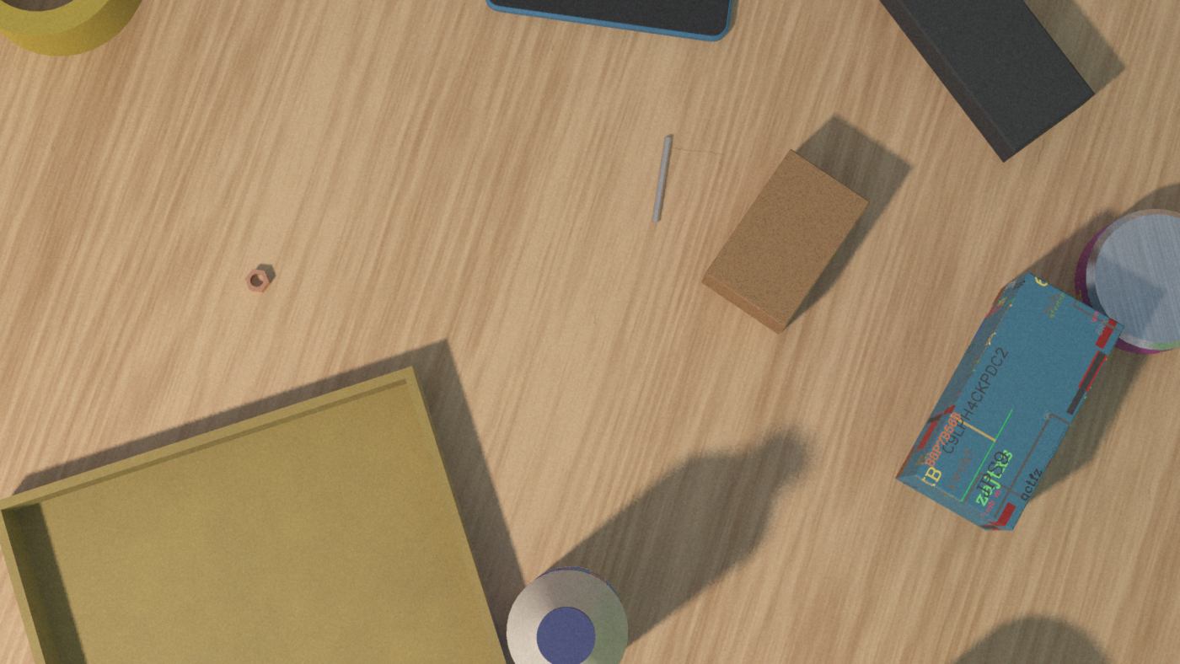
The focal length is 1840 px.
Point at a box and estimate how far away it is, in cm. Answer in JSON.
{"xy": [1010, 403], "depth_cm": 104.7}
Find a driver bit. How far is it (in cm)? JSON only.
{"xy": [661, 179], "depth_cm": 113.1}
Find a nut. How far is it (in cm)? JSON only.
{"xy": [252, 275], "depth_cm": 112.4}
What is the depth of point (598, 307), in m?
1.127
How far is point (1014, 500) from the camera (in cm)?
104.1
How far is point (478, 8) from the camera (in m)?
1.147
